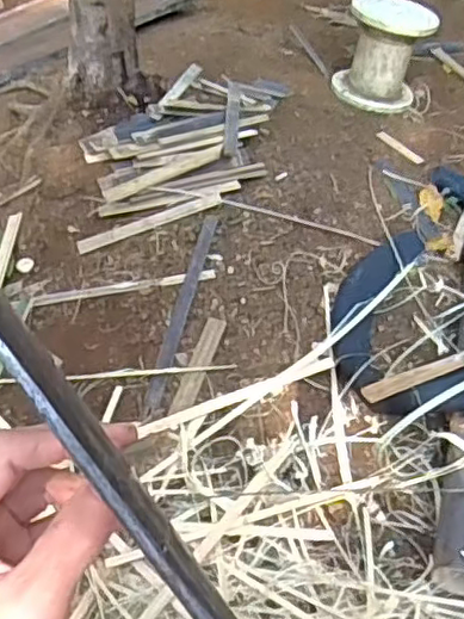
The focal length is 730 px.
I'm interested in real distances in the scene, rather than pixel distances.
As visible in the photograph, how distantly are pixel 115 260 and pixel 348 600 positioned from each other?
2.079ft

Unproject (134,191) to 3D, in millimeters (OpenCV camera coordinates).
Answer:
(-169, -204, 1255)

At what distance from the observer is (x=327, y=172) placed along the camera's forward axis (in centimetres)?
144.5

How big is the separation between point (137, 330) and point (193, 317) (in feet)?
0.289

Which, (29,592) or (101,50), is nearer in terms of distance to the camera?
(29,592)

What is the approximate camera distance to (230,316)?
1.135 m

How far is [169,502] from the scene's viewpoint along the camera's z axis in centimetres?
92.5

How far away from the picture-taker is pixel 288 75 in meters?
1.707

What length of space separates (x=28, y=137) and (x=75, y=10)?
0.831ft

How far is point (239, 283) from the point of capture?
1170mm

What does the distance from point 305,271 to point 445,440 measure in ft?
1.214

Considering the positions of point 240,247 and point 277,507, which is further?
point 240,247

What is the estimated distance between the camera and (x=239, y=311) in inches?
44.97

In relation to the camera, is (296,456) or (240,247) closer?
(296,456)

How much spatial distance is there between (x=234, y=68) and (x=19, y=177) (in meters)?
0.654

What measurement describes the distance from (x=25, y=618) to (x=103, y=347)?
2.770 ft

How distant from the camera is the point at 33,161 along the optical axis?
1.305 m

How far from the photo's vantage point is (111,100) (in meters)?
1.347

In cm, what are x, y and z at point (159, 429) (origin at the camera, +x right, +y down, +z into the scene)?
(-9.9, 16.5, 99.4)

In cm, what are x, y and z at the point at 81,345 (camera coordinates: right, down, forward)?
(-22.6, 5.4, 109.4)

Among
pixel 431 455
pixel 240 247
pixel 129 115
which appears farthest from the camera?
pixel 129 115

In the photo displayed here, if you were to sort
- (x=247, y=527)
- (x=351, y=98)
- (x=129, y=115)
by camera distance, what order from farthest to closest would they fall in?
(x=351, y=98)
(x=129, y=115)
(x=247, y=527)

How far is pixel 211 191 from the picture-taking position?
1.261 metres
